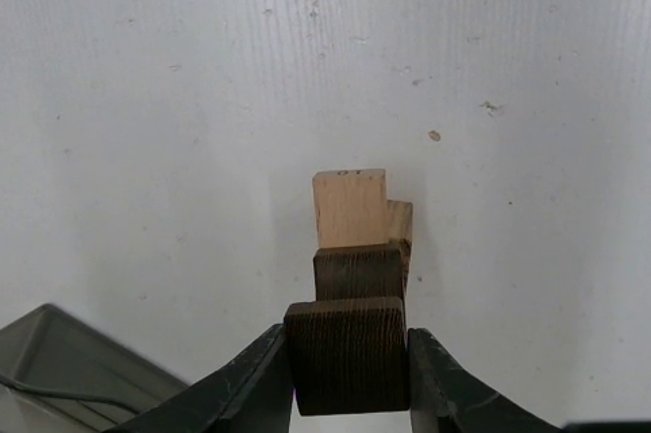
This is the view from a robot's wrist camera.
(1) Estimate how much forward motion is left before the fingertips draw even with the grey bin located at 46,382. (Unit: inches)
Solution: 1.6 in.
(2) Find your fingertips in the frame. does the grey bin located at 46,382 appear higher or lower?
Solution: Lower.
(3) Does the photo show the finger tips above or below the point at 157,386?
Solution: Above.
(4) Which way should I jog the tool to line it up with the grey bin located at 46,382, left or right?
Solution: Left.
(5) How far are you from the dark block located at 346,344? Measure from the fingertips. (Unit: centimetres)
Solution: 1.6 cm.
